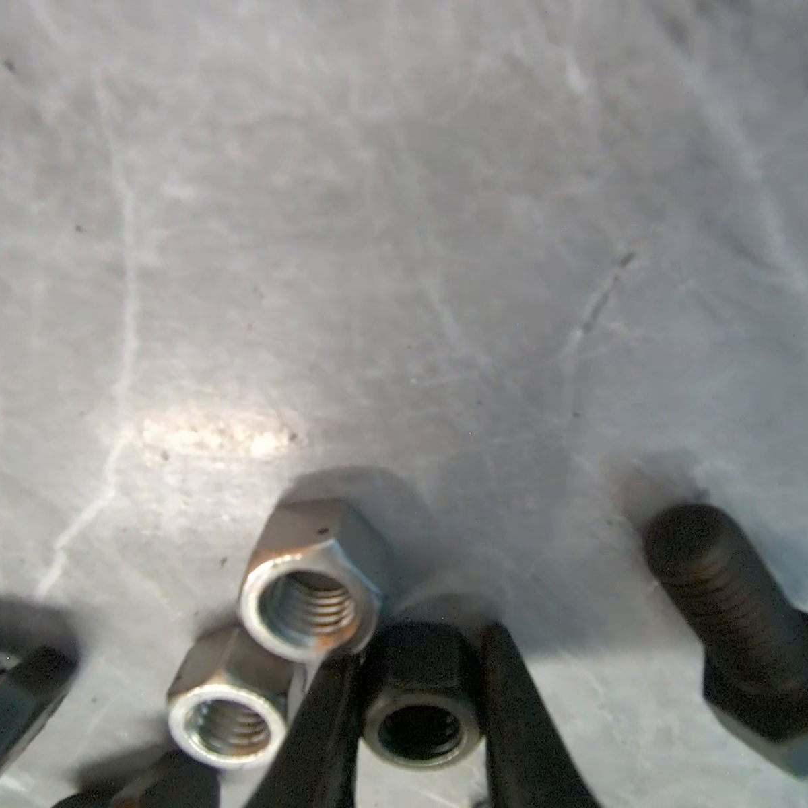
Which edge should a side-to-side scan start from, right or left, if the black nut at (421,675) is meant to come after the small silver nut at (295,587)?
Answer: left
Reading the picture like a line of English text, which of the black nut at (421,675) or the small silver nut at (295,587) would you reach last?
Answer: the black nut
